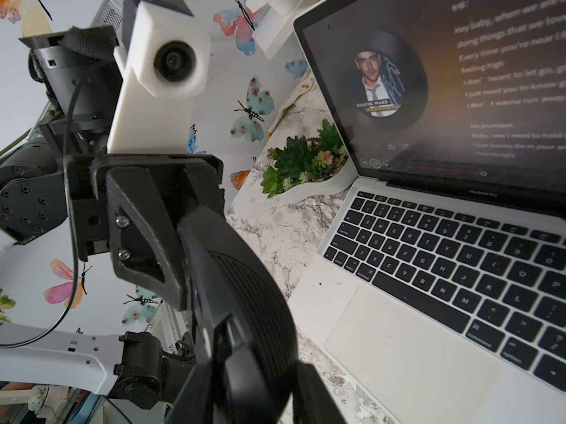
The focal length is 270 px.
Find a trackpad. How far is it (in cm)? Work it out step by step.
Position in the image: (425, 373)
Opposite edges: (384, 406), (434, 321)
Span in the image = √((434 − 384)² + (406 − 321)²) = 99 px
Physical span ≈ 8.7 cm
Distance = focal length × physical span ÷ span in the image = 270 × 8.7 ÷ 99 = 23.7 cm
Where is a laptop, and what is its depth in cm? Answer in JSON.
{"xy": [460, 290], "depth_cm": 24.1}
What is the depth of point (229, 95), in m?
0.656
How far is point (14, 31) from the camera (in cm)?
47.0
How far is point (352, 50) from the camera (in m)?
0.250
